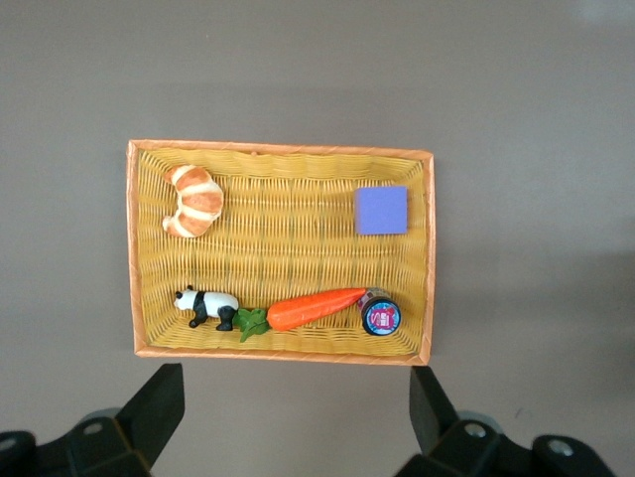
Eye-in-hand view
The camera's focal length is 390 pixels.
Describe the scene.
A rectangular yellow wicker basket sits on a plain grey surface. Inside are a croissant, a purple-blue block, a toy panda, a carrot with a green top and a small dark jar with a colourful lid. Two black gripper fingers show at the bottom of the view.
Give the 3D distance separating the tray at pixel [278, 150] and pixel [125, 313]. Tell me briefly.
~33.1 cm
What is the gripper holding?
The gripper isn't holding or touching anything.
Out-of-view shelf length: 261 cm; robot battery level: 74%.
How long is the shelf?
261 cm
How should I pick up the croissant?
Gently, with a light grip around its middle.
is the tray at pixel [278, 150] closer than 60 cm to the camera
Answer yes or no.
Yes
